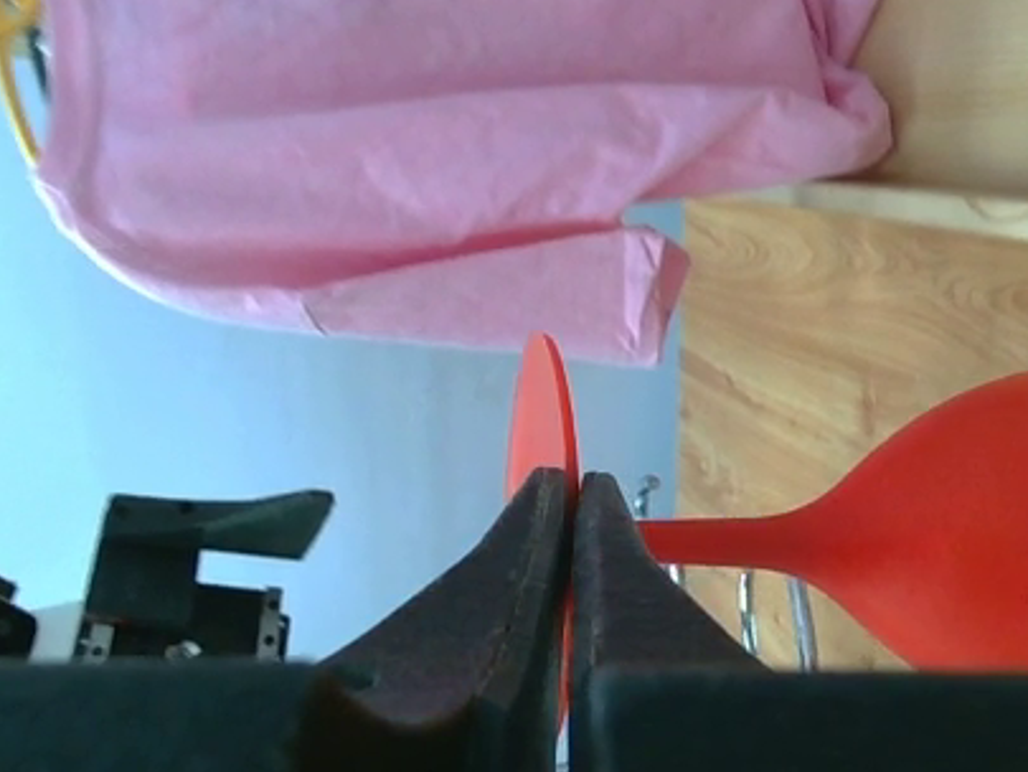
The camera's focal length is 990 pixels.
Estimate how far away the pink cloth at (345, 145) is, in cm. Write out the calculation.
Physical size ≈ 41.5 cm
Endpoints: (49, 129), (837, 173)
Size in pixels = √((837 − 49)² + (173 − 129)²) = 789 px
Distance = focal length × physical size / size in pixels = 990 × 41.5 / 789 = 52.1 cm
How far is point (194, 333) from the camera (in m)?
0.865
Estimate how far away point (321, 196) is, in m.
0.500
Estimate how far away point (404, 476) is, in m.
0.955
